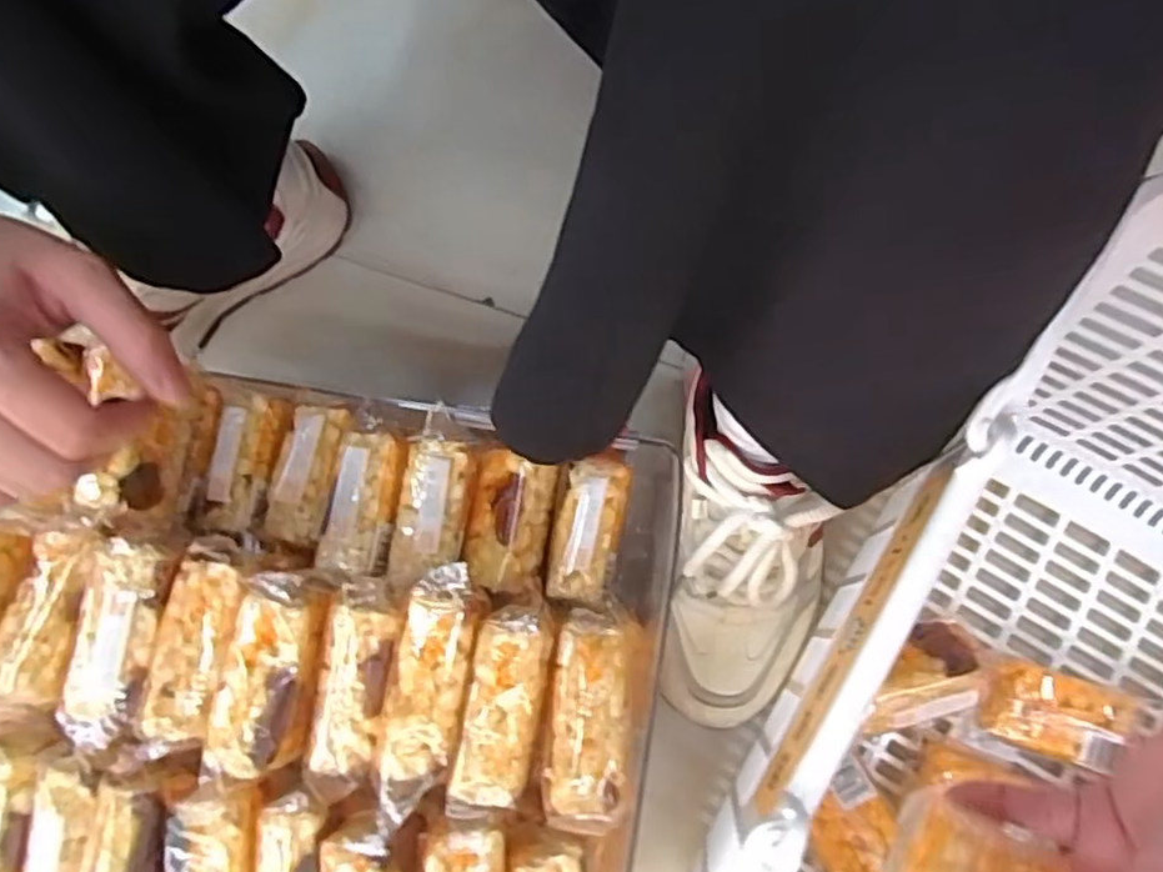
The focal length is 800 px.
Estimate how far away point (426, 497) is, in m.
0.407
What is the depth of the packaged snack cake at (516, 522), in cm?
42.1
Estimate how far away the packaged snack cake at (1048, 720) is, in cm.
46.7
